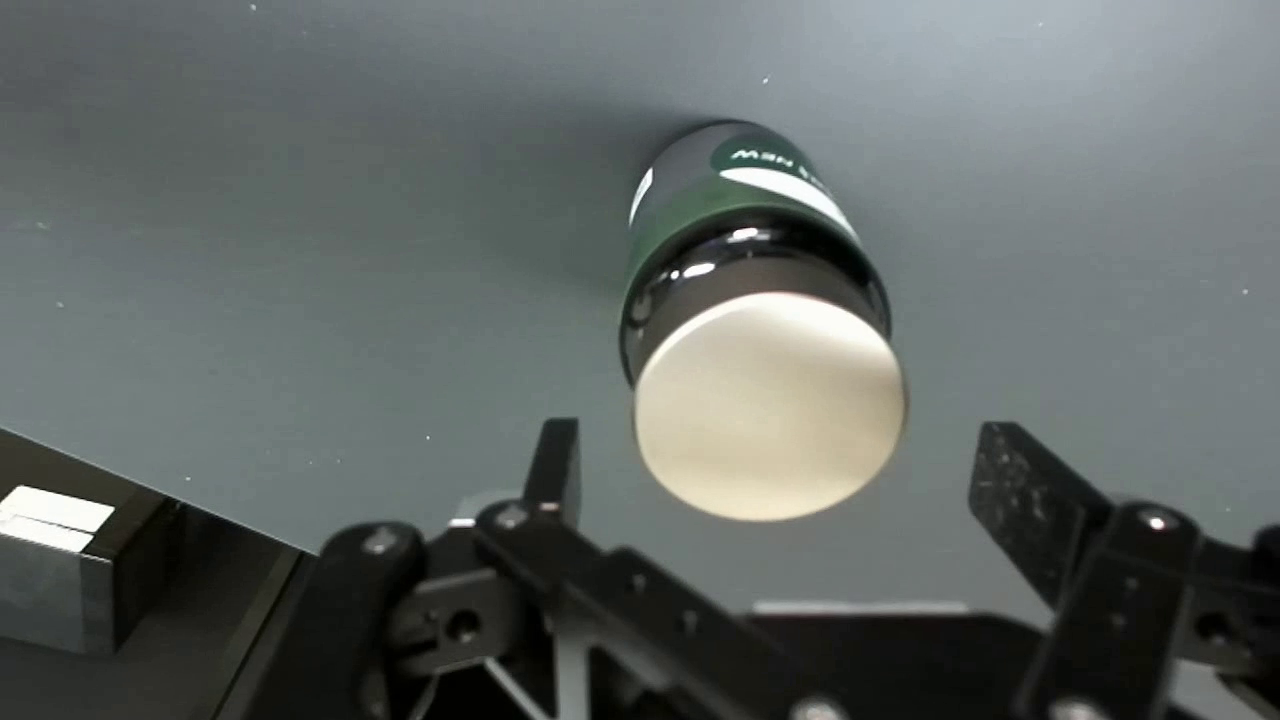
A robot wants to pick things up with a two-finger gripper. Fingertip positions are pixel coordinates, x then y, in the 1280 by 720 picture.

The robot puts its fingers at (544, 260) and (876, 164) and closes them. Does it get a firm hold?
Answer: No

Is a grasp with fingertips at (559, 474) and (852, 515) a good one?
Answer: No

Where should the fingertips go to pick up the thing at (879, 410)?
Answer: [[589, 373], [936, 290]]

